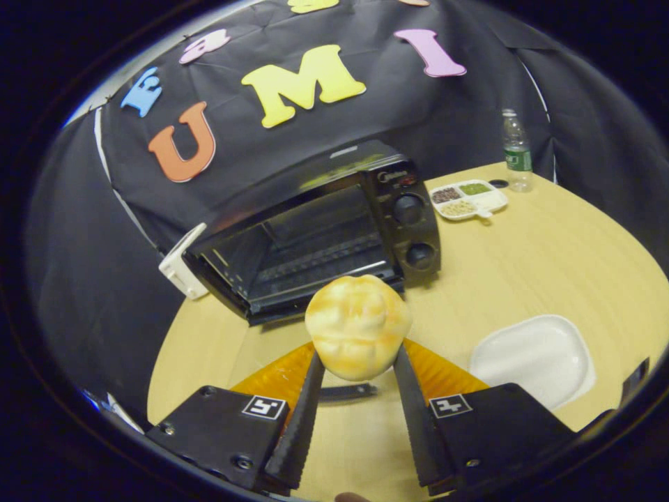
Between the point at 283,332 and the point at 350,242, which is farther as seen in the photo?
the point at 350,242

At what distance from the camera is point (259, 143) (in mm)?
636

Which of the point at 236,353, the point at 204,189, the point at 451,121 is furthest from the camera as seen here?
the point at 204,189

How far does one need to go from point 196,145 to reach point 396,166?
2.521 ft

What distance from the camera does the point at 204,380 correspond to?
28.8cm

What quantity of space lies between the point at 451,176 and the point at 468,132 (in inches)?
9.73

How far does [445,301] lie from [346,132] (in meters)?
0.618

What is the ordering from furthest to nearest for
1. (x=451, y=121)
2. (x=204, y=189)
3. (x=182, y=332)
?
(x=204, y=189), (x=451, y=121), (x=182, y=332)

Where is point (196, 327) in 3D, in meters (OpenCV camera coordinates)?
(-0.349, 0.209, 0.451)

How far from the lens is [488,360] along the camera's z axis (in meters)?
0.175

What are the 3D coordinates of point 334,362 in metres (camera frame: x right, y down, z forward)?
(-0.001, 0.070, 0.111)

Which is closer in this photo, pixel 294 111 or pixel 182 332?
pixel 182 332

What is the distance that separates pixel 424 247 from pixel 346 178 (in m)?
0.139

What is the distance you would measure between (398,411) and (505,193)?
526mm

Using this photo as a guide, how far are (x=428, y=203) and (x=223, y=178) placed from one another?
712 millimetres

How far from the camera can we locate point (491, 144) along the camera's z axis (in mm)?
572

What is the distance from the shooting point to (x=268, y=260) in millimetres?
454

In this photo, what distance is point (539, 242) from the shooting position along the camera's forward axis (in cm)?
25.2

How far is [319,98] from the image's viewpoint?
0.555 metres

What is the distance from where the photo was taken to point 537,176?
0.377 meters

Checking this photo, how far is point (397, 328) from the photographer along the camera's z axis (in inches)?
4.68

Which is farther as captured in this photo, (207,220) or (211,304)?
(207,220)

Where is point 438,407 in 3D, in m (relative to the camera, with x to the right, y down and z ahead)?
(0.035, 0.064, 0.055)
